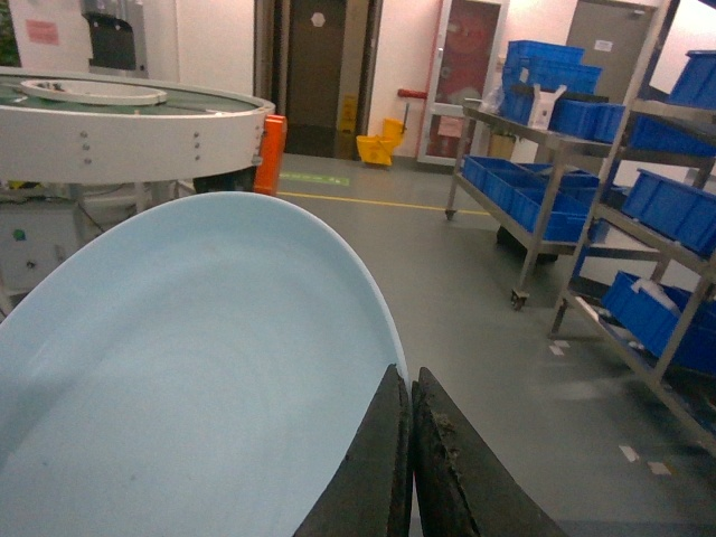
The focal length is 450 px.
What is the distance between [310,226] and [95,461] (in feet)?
0.345

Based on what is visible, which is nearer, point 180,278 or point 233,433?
point 233,433

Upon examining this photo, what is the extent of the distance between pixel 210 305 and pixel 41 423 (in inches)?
2.80

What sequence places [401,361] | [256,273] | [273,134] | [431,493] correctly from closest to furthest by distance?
[431,493] → [401,361] → [256,273] → [273,134]

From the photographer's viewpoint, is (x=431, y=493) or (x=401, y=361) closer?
(x=431, y=493)

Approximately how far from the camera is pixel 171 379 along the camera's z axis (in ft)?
0.513

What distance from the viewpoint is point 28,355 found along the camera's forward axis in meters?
0.165

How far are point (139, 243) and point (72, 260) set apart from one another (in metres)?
0.026

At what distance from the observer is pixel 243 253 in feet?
0.536

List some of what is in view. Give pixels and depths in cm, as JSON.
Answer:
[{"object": "blue tray", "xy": [190, 358], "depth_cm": 15.8}]

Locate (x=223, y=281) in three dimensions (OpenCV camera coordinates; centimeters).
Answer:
(-5.1, 0.1, 16.4)

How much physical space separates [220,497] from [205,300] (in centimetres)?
6.8

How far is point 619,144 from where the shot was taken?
5.968 feet

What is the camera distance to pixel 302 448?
0.412 feet

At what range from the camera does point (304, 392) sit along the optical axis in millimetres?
134

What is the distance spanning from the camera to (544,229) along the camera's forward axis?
226.6 centimetres

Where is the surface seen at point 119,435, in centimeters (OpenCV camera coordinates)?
(-8.2, 5.3, 15.1)

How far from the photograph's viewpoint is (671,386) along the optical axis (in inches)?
61.67
